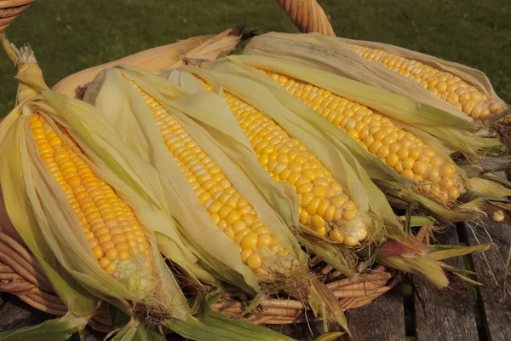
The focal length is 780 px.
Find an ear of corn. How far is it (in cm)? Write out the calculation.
Pixel: (289, 122)
Opposite edges: (182, 68), (443, 286)
Apparent size = √((443 - 182)² + (286 - 68)²) = 340 px
Real size ≈ 26.3 cm
Depth = focal length · real size / apparent size = 780 · 26.3 / 340 = 60.3 cm
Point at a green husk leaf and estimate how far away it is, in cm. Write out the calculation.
Pixel: (331, 255)
Opposite edges: (297, 235), (356, 271)
Apparent size = √((356 - 297)² + (271 - 235)²) = 69 px
Real size ≈ 4.7 cm
Depth = focal length · real size / apparent size = 780 · 4.7 / 69 = 53.1 cm
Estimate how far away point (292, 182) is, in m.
0.55
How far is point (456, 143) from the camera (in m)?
0.60
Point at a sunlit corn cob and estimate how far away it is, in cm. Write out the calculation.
Pixel: (381, 138)
Opposite edges: (261, 70), (459, 191)
Apparent size = √((459 - 261)² + (191 - 70)²) = 232 px
Real size ≈ 17.5 cm
Depth = focal length · real size / apparent size = 780 · 17.5 / 232 = 58.8 cm
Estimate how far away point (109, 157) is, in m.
0.55
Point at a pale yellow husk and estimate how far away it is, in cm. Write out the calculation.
Pixel: (381, 89)
Opposite edges: (256, 37), (502, 145)
Apparent size = √((502 - 256)² + (145 - 37)²) = 269 px
Real size ≈ 22.0 cm
Depth = focal length · real size / apparent size = 780 · 22.0 / 269 = 63.8 cm
